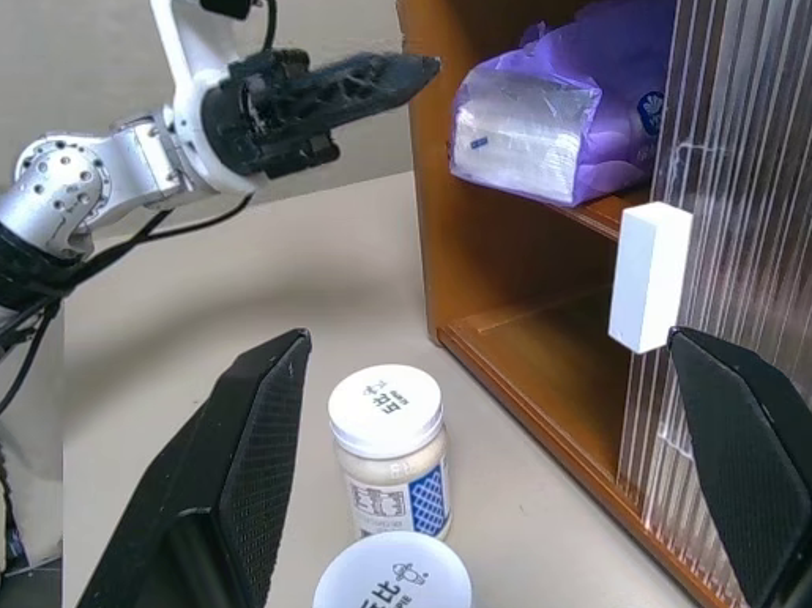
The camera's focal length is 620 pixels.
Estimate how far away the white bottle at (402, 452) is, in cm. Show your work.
Physical size ~ 4.6 cm
Edge pixels: (338, 455), (445, 450)
Size in the image = sqrt((445 - 338)**2 + (455 - 450)**2) = 107 px
Distance from the camera = focal length * physical size / size in the image = 620 * 4.6 / 107 = 26.7 cm
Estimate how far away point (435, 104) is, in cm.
35.1
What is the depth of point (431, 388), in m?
0.276
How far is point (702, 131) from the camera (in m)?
0.197
